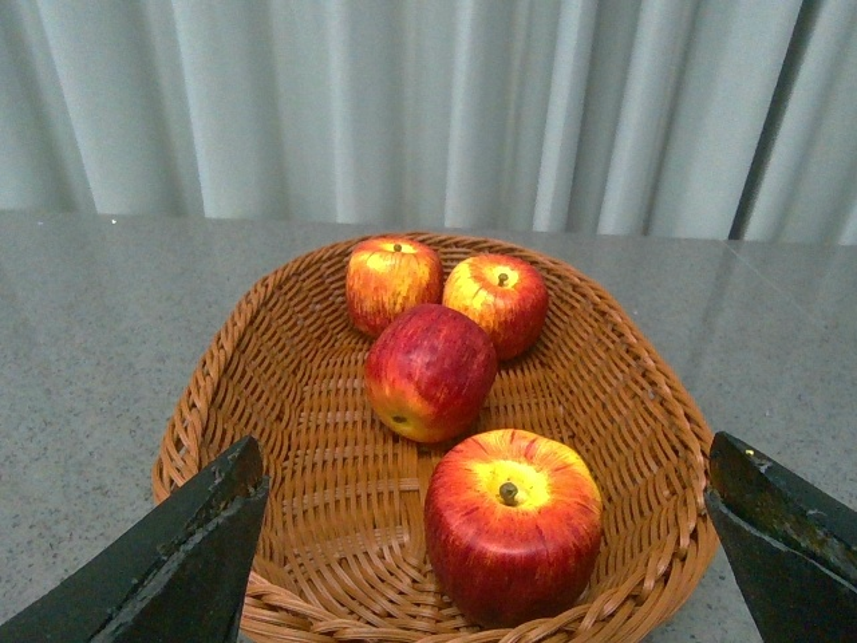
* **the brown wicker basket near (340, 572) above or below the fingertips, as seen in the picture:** below
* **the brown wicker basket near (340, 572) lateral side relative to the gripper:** left
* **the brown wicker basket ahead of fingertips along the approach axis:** 2.7 inches
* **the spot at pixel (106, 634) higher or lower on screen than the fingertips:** lower
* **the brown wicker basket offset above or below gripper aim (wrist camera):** down: 5.3 inches
